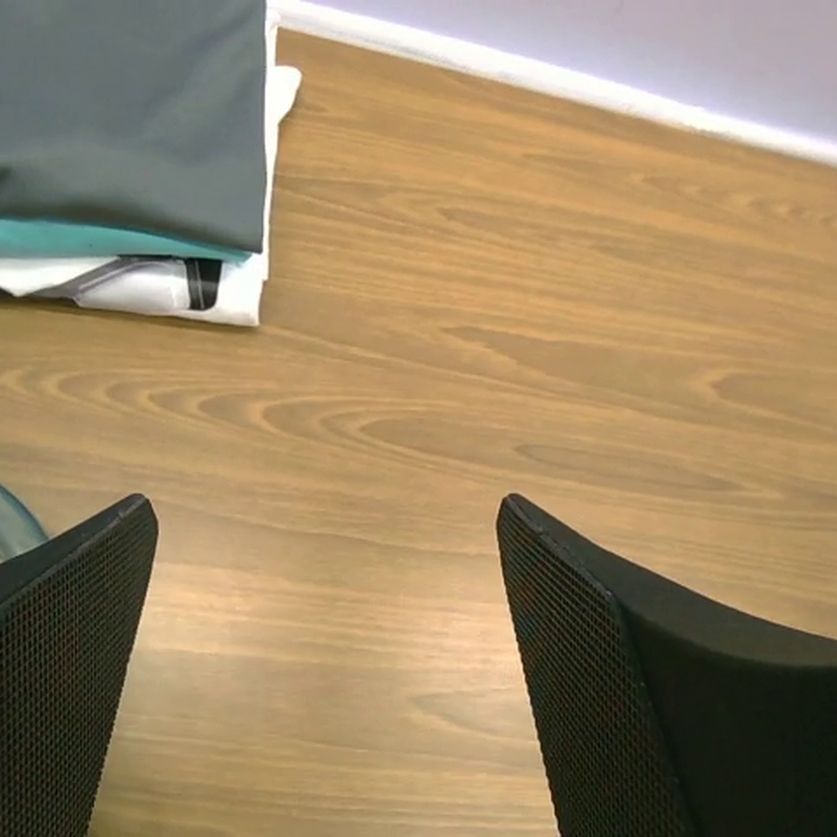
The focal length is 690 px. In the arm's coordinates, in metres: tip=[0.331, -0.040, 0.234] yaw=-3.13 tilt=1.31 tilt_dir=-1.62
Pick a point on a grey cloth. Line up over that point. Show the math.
Grey cloth: at (112, 112)
Spot straight below the gripper: (250, 639)
Offset right in the image ~ -0.091 m
Offset up in the image ~ 0.241 m
Image right, in the arm's axes = (cos(yaw), sin(yaw)) = (cos(-3.13), sin(-3.13)) = (-1.000, -0.012)
Image up, in the arm's axes = (-sin(yaw), cos(yaw)) = (0.012, -1.000)
Move = offset right * image right + offset up * image up = -0.091 * (-1.000, -0.012) + 0.241 * (0.012, -1.000) = (0.094, -0.240) m
New position = tip + move = (0.331, -0.040) + (0.094, -0.240) = (0.425, -0.280) m
Length of the move = sqrt(0.094**2 + (-0.240)**2) = 0.258 m
Lined up already (within 0.02 m)? 0.258 >= 0.02, so no
